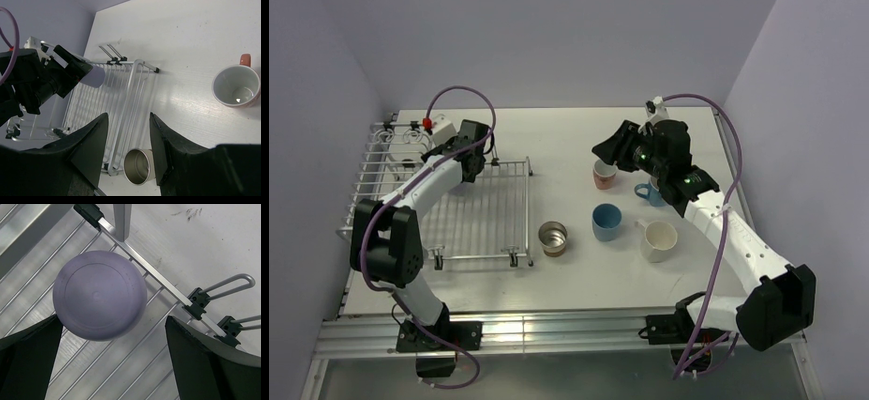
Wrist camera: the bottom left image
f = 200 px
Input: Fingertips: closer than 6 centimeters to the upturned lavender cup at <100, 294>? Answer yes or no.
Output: yes
